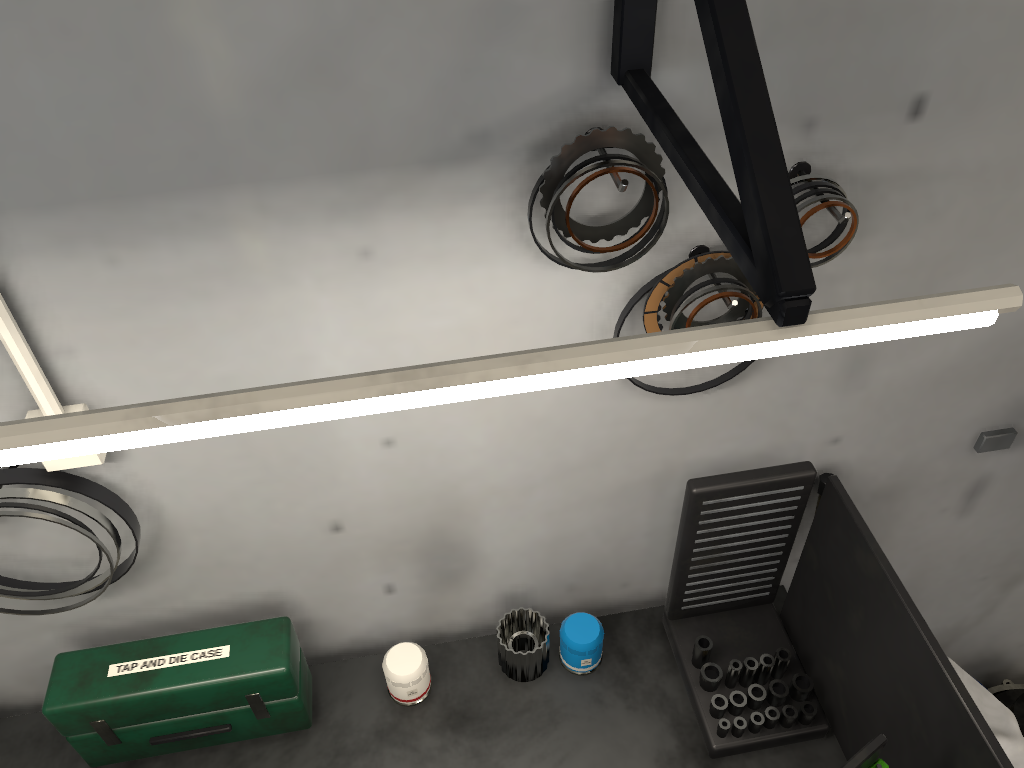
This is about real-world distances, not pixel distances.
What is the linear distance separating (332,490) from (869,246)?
80.8 cm

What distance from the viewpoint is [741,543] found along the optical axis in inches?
53.15

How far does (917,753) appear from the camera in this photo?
112.3cm

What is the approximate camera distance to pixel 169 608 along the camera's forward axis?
1340 millimetres

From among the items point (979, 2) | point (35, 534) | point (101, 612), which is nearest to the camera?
point (979, 2)

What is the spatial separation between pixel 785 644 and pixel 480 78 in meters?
1.09

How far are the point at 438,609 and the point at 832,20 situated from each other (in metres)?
1.09

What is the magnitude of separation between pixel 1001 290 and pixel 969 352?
733mm

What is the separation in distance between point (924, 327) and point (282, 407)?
0.45 metres

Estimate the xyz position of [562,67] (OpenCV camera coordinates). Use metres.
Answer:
(0.051, -0.322, 0.853)

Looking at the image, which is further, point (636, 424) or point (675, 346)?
point (636, 424)

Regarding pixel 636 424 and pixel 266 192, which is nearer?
pixel 266 192

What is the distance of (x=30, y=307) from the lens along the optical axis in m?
0.93

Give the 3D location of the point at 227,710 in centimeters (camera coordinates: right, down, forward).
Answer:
(-44.7, 51.4, 131.7)

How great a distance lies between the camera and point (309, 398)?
1.809 feet

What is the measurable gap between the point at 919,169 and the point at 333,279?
0.72 metres

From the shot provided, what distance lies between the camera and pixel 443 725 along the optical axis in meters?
1.40

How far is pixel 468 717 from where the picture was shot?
1.41 metres

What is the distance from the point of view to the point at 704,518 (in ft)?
4.23

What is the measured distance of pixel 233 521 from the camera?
1.23 meters

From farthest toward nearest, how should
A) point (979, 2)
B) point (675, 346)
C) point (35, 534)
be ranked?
point (35, 534)
point (979, 2)
point (675, 346)

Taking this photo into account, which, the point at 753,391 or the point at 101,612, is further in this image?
the point at 101,612

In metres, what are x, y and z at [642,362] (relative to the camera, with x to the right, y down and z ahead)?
(0.090, -0.015, 0.578)
